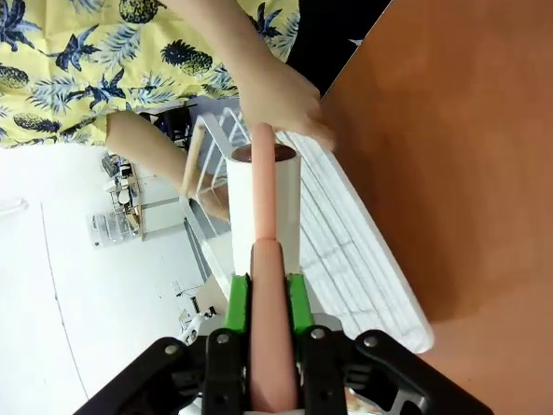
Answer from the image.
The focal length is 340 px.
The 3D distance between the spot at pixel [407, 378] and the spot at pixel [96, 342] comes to 187.7 inches.
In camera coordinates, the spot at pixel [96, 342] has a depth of 149.7 inches.
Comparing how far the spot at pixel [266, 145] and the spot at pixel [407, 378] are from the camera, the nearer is the spot at pixel [407, 378].
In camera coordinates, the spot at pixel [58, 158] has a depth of 157.9 inches.
